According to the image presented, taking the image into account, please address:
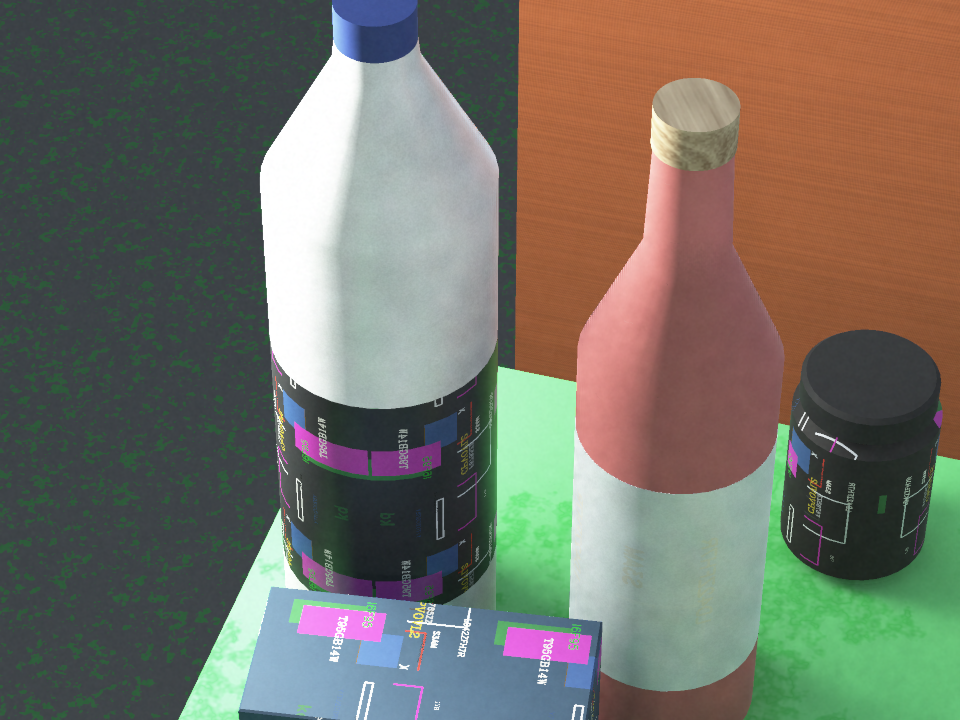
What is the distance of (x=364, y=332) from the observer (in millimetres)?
1102

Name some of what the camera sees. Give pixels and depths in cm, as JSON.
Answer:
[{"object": "bottle", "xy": [384, 324], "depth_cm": 109.8}]

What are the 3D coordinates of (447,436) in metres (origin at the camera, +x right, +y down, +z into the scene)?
(-0.012, 0.029, 1.148)

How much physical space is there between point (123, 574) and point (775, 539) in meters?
1.20

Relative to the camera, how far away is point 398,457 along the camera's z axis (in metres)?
1.15

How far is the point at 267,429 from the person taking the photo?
2534 mm

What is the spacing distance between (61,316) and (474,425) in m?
1.52

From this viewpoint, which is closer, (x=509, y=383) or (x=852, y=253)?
(x=509, y=383)

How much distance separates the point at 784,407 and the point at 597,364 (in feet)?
2.23

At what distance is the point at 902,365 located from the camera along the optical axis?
48.45 inches

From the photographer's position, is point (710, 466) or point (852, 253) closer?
point (710, 466)

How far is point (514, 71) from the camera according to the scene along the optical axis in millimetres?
2894

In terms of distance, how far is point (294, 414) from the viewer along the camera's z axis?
1.15 metres

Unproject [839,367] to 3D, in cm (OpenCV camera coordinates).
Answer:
(14.7, 0.3, 123.0)

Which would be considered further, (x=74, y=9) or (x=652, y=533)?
(x=74, y=9)

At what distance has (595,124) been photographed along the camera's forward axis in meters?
1.66

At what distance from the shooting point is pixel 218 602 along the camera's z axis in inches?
94.09

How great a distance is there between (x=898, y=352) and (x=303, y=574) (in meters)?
0.26
